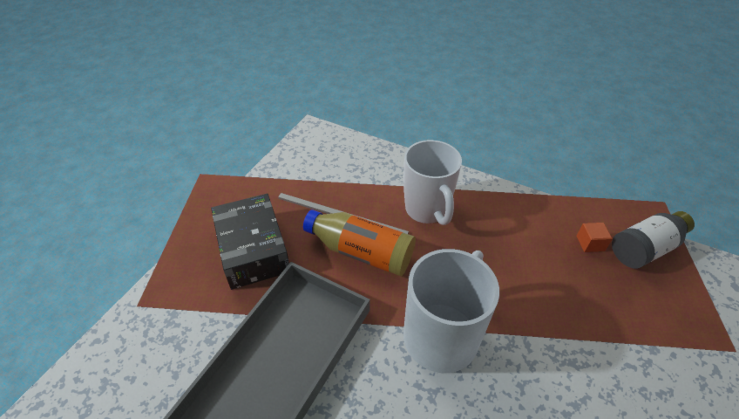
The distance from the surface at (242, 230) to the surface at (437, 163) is 10.8 in.
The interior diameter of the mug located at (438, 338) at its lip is 3.1 in.
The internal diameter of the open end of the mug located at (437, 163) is 2.7 in.
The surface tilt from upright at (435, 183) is 1 degree.
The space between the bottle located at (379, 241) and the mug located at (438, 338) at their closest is 1.6 in.
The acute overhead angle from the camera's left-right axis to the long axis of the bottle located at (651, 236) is 28 degrees.
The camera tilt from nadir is 43 degrees.
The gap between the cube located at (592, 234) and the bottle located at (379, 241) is 8.8 in.
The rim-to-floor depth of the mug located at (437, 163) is 3.3 in.
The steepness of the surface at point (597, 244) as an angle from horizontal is 90 degrees.
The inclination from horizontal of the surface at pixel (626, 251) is 90 degrees.
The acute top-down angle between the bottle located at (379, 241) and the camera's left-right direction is 25 degrees.
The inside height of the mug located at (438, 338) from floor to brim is 4.0 in.
